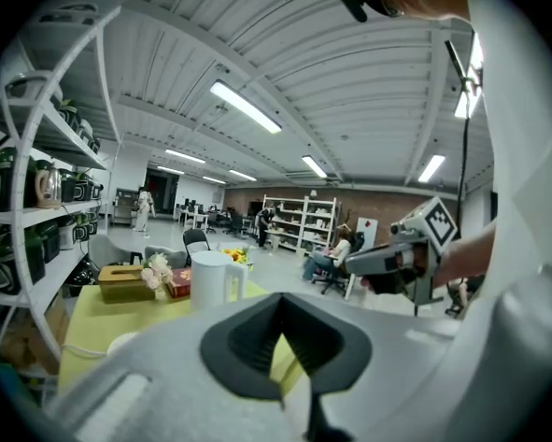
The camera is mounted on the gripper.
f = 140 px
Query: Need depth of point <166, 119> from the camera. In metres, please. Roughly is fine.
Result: 2.01m
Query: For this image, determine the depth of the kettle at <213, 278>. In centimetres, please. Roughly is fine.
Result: 38cm
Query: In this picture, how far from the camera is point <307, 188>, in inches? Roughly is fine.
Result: 199in
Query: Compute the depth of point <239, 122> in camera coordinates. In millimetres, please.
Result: 2496mm
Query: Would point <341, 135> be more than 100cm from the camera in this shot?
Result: yes
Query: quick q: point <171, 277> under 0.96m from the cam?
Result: yes
